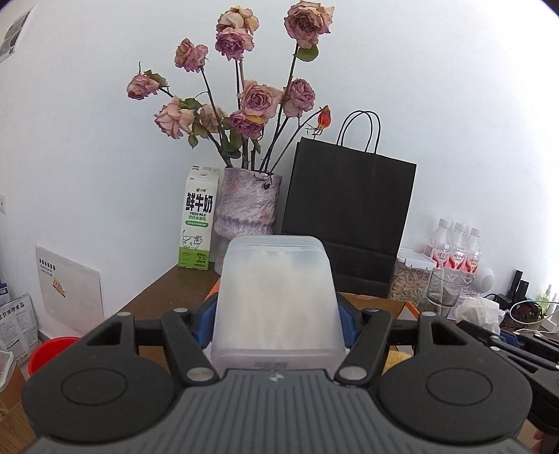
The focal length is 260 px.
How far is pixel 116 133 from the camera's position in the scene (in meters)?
0.61

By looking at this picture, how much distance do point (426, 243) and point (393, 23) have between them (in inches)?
24.25

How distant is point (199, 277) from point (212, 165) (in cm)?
27.4

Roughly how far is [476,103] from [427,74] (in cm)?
17.5

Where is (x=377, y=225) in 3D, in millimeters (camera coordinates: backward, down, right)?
(-497, -18, 200)

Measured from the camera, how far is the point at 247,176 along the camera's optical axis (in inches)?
19.14

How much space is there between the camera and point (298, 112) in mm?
422

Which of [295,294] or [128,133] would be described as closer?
[295,294]

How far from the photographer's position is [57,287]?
0.74 meters

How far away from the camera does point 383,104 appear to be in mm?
546

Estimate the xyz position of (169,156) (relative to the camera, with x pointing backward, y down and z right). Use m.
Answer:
(-0.618, -0.202, -0.279)

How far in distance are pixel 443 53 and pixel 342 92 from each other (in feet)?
1.18

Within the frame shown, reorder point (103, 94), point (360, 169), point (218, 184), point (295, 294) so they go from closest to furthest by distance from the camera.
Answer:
point (295, 294) < point (360, 169) < point (218, 184) < point (103, 94)

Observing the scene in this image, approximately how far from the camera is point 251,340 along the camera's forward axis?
101 mm

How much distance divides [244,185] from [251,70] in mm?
320

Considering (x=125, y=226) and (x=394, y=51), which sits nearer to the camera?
(x=394, y=51)

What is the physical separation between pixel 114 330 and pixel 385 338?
0.10m

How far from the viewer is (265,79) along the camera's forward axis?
0.56 metres

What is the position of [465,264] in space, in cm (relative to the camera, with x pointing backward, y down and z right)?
(-55.7, 8.1, 49.5)

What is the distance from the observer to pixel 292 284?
12.2cm

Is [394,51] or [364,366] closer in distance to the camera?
[364,366]

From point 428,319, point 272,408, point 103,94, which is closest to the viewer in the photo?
point 272,408

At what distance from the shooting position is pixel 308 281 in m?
0.12
